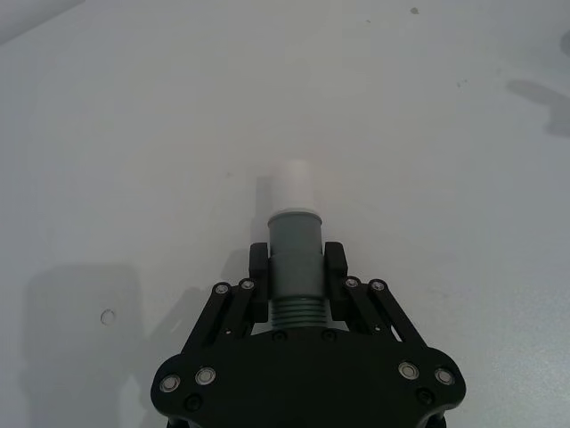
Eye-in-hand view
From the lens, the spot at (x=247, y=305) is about 5.4 inches away.
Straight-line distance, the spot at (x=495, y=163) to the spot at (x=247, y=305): 5.8 inches.
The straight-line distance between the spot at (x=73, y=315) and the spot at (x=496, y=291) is 7.8 inches.
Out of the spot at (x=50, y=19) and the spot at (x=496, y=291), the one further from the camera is the spot at (x=50, y=19).
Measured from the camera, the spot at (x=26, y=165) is 7.5 inches away.
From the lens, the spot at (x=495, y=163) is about 7.2 inches away.
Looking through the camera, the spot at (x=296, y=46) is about 8.4 inches away.
